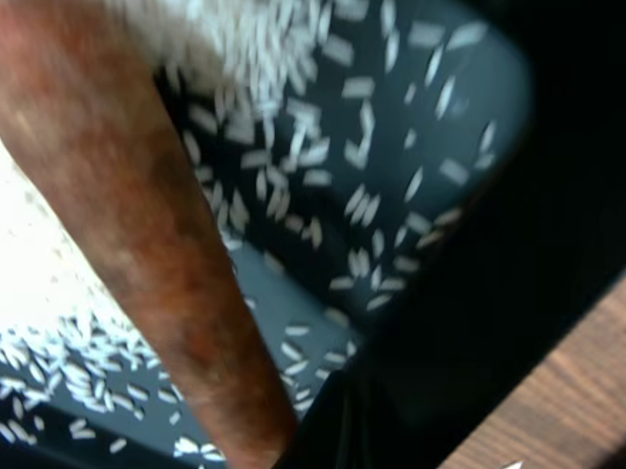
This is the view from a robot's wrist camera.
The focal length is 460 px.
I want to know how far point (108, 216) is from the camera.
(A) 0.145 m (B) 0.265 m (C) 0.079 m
(C)
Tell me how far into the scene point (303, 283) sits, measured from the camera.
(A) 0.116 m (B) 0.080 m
(A)
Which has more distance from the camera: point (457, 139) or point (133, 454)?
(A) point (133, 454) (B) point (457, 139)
(A)
